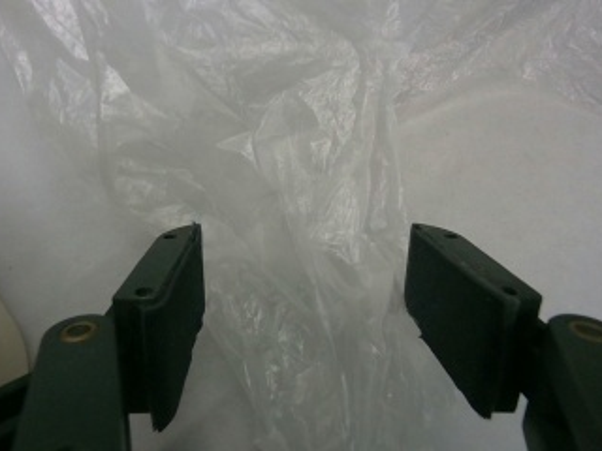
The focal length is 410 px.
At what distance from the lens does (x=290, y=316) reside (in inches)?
4.01

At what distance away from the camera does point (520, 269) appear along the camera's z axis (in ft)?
0.43

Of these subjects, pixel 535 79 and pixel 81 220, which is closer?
pixel 81 220

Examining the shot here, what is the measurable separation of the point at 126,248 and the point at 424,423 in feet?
0.33

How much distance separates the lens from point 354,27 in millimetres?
162

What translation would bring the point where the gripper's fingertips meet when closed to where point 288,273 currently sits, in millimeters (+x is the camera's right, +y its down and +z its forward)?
(-5, 5, -7)

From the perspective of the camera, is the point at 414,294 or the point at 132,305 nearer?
the point at 132,305

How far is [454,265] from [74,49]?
0.504 ft

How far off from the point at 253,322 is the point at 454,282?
5.7 centimetres

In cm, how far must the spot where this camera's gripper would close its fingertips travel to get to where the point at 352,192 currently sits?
2.8

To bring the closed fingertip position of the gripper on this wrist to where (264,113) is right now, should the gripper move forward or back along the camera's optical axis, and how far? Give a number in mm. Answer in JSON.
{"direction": "forward", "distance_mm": 30}

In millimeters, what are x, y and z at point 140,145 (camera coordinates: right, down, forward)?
(-55, -28, 137)

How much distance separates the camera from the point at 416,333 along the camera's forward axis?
10.3 cm

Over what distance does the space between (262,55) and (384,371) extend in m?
0.12

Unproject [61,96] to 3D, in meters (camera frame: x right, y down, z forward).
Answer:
(-0.087, -0.047, 0.141)

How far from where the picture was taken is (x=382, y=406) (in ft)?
0.36

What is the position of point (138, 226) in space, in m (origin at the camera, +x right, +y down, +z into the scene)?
(-0.052, 0.000, 0.127)

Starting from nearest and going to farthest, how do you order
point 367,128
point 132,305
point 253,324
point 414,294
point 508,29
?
point 132,305, point 414,294, point 253,324, point 367,128, point 508,29

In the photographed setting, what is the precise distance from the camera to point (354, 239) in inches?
4.48

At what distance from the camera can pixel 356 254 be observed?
0.365 ft

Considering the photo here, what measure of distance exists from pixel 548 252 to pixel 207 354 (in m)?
0.11

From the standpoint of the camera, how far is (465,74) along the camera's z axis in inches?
6.18

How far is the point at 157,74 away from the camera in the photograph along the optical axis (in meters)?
0.15

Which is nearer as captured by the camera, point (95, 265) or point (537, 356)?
point (537, 356)

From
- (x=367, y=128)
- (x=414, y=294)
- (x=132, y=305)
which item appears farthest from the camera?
(x=367, y=128)

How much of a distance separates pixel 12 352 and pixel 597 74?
0.22 m

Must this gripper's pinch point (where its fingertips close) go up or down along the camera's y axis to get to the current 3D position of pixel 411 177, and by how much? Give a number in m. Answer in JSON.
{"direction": "up", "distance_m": 0.024}
